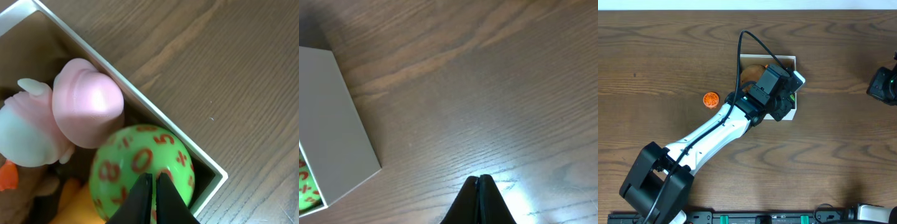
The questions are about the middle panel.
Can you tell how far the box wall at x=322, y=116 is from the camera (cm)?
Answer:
roughly 29.3cm
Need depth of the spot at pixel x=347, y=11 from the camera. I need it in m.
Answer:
roughly 0.335m
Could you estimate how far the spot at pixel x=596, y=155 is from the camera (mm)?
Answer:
roughly 270mm
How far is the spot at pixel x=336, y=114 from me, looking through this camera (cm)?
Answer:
roughly 31.4cm
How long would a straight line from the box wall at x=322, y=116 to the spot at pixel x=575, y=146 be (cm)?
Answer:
roughly 30.8cm
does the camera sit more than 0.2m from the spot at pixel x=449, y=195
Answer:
yes
